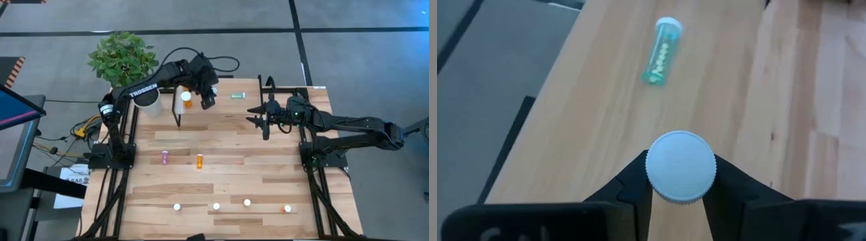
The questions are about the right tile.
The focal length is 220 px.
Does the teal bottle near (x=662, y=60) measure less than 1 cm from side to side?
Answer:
No.
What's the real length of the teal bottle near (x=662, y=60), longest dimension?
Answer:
I make the teal bottle near (x=662, y=60) about 6.7 cm.
